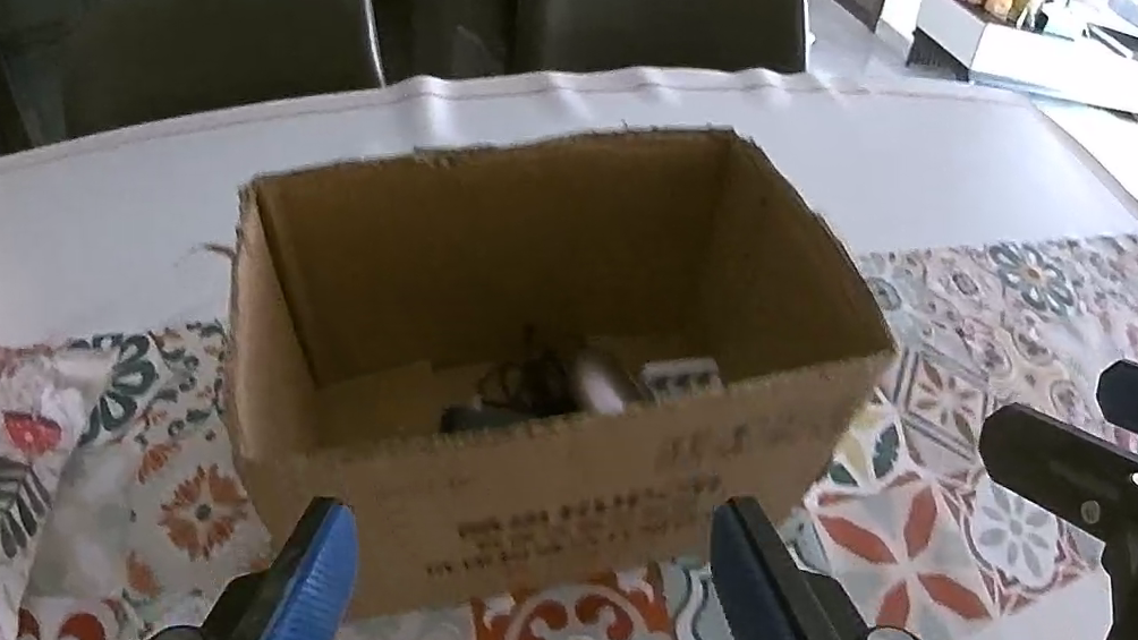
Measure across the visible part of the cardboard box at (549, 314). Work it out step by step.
True span: about 19.3 cm
Edge pixels: (526, 147), (587, 574)
Apparent span = sqrt((587 - 526)^2 + (574 - 147)^2) = 431 px
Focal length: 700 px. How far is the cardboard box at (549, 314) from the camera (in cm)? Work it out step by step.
Distance from the camera = focal length * true span / apparent span = 700 * 19.3 / 431 = 31.3 cm
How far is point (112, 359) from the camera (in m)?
0.373
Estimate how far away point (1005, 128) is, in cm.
67.1
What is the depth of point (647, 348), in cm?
40.6
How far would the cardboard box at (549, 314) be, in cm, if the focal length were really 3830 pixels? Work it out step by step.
Distance from the camera = focal length * true span / apparent span = 3830 * 19.3 / 431 = 171.5 cm
